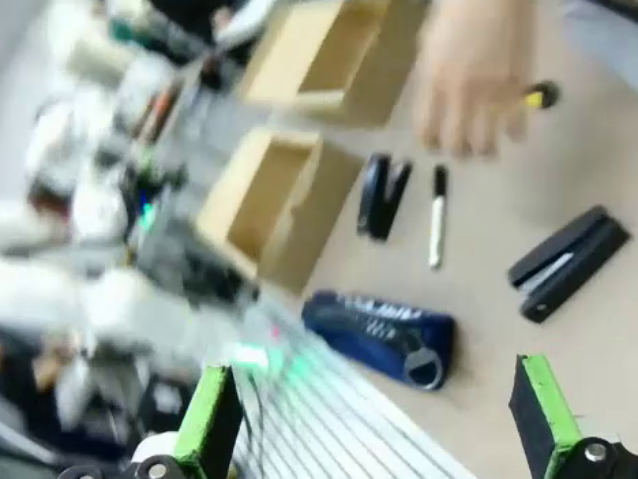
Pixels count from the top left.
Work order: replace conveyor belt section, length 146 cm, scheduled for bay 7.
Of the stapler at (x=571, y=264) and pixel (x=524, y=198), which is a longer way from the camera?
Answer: Pixel (x=524, y=198)
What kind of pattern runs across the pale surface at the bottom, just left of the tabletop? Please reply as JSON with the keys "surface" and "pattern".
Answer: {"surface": "pale surface left of the tabletop", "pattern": "parallel stripes"}
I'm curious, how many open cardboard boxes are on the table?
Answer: There are two open cardboard boxes on the table.
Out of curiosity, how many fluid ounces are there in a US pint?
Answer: There are 16 US fluid ounces in a US pint.
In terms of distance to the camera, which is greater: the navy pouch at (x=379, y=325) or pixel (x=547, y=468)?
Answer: The navy pouch at (x=379, y=325)
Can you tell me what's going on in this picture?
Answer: A tilted, slightly blurry view past green-and-black gripper fingers shows a tabletop with two staplers, a marker, a navy pouch and cardboard boxes, with a person's hand reaching in and clutter in the background.
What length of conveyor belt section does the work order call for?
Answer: 146 cm
